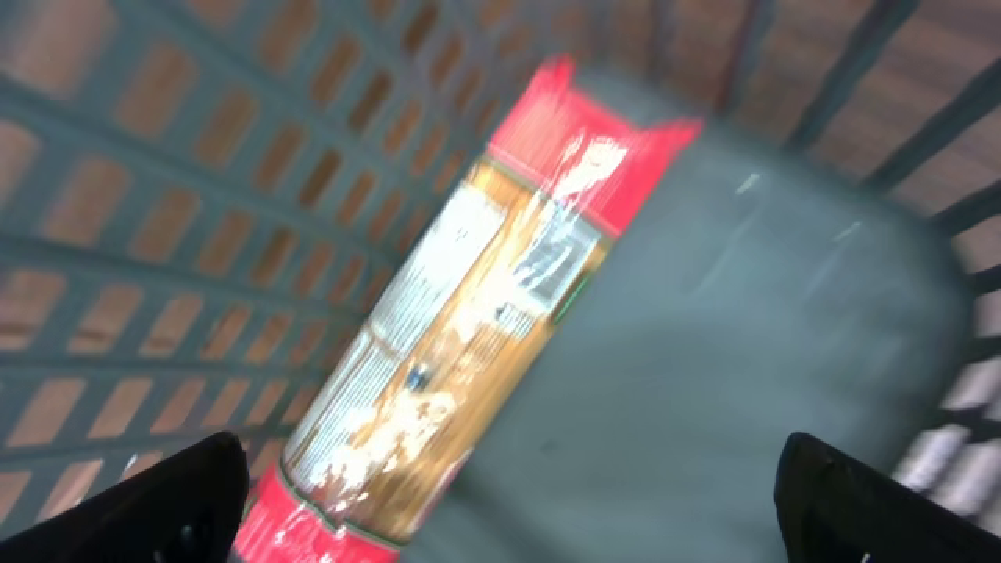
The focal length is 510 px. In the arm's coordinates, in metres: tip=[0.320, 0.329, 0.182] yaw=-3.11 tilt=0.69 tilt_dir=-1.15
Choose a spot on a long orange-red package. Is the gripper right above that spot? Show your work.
Long orange-red package: pixel (551, 194)
Going straight down, the gripper lands at: (599, 406)
Offset right in the picture ≈ -0.015 m
Offset up in the picture ≈ 0.096 m
Picture right, in the arm's axes = (cos(yaw), sin(yaw)) = (cos(-3.11), sin(-3.11)) = (-1.000, -0.032)
Picture up, in the arm's axes = (-sin(yaw), cos(yaw)) = (0.032, -1.000)
Move = offset right · picture right + offset up · picture up = -0.015 · (-1.000, -0.032) + 0.096 · (0.032, -1.000) = (0.018, -0.096) m
Target = tip + move = (0.320, 0.329) + (0.018, -0.096) = (0.338, 0.233) m
Distance to move = √(0.018² + (-0.096)²) = 0.098 m
Lined up (within 0.02 m)? 0.098 ≥ 0.02, so no
